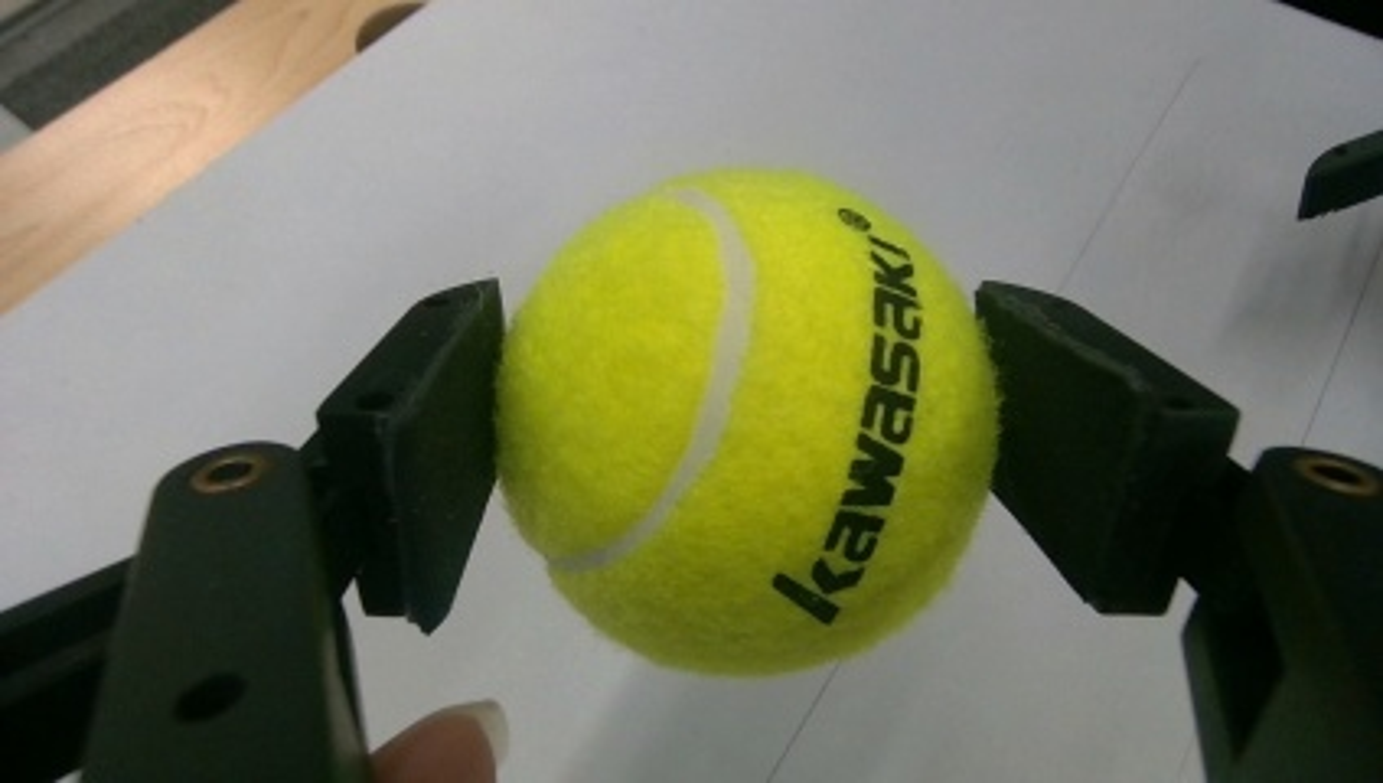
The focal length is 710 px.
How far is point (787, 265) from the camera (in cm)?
8.5
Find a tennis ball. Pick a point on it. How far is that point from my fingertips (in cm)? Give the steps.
Where the fingertips would meet: pixel (722, 361), depth ≈ 10.8 cm
Tennis ball: pixel (751, 406), depth ≈ 8.1 cm
Ahead = object depth - fingertip depth = 8.1 - 10.8 = -2.7 cm
Right of the fingertips ≈ 0.2 cm
Down from the fingertips ≈ 0.6 cm
Straight-line distance = √(ahead² + right² + down²) = √((-2.7)² + 0.2² + 0.6²) = 2.8 cm
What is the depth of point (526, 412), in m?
0.095
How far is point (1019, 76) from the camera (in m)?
0.318
